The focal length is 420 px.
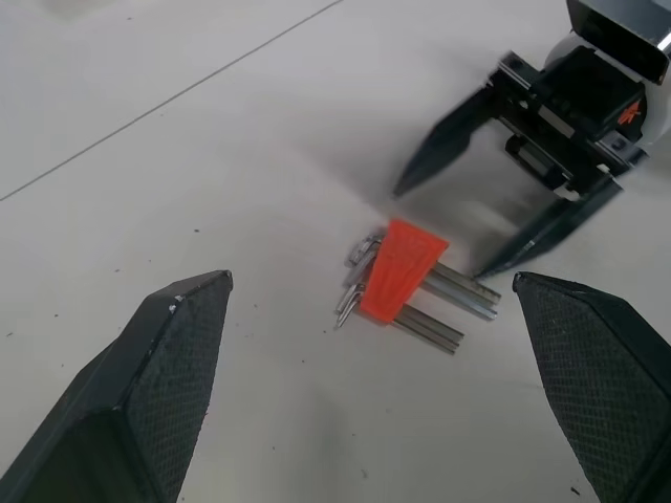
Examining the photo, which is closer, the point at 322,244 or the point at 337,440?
the point at 337,440

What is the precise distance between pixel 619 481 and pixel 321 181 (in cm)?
17.5

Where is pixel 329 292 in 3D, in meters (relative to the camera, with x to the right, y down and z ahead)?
(-0.003, 0.017, 0.183)

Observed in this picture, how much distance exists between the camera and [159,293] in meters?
0.08

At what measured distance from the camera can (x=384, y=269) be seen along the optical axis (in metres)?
0.19

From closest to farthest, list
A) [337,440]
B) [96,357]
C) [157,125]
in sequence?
[96,357]
[337,440]
[157,125]

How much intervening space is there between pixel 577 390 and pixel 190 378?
0.07m

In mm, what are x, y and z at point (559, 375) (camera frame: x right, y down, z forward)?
(45, 25, 83)

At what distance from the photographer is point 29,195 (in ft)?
0.67

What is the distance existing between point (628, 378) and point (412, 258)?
12.6 cm

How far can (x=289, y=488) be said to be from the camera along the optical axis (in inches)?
5.51

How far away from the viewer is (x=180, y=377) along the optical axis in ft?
0.23

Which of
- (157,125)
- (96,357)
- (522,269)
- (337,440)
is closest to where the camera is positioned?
(96,357)

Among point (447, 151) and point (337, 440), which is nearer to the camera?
point (337, 440)

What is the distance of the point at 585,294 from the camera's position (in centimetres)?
7.8

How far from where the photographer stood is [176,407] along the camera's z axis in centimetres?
6.9

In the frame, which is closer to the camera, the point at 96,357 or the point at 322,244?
the point at 96,357

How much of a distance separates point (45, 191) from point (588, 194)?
25.6cm

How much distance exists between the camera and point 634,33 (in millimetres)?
143

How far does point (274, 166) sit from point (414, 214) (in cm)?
7.8

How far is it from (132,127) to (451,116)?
0.570 feet

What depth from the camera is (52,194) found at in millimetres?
206

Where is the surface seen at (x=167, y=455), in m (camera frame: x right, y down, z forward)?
(-0.027, 0.032, 0.065)
